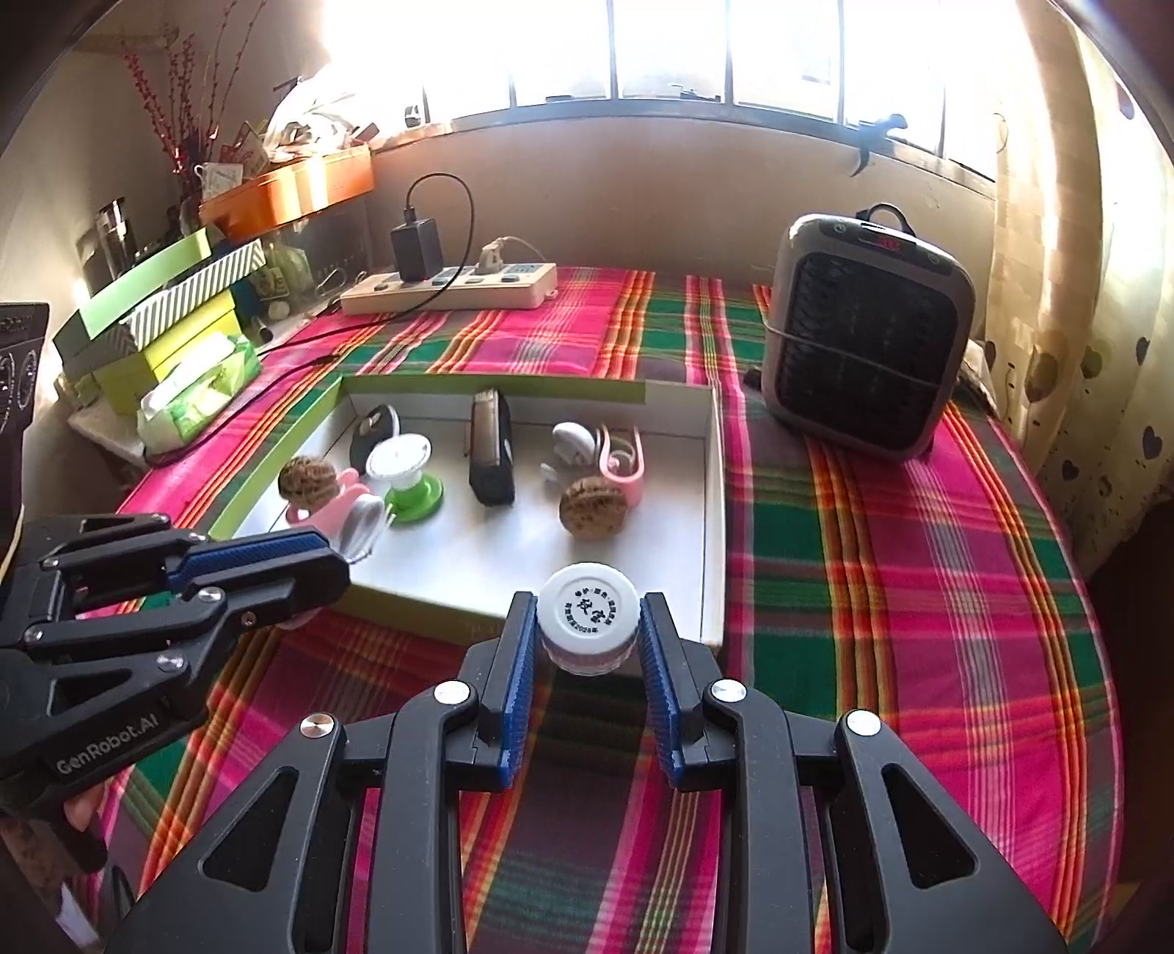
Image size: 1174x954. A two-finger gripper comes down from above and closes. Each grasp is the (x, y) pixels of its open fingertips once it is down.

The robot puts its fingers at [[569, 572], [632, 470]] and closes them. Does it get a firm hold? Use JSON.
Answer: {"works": false, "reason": "finger_hits_object"}

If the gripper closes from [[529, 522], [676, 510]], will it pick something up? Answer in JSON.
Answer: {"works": true}

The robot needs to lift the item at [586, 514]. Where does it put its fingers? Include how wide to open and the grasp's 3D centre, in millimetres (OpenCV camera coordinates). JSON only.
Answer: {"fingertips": [[539, 517], [658, 459]], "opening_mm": 72, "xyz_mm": [9, -3, 223]}

